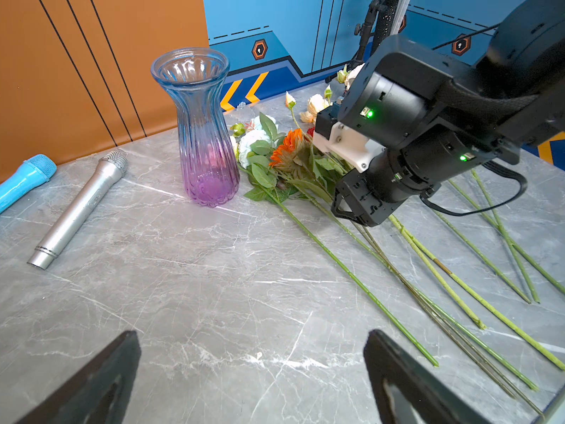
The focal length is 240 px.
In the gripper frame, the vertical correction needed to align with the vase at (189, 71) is ten centimetres up.
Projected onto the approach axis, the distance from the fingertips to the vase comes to thirty-two centimetres.
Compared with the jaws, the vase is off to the left.
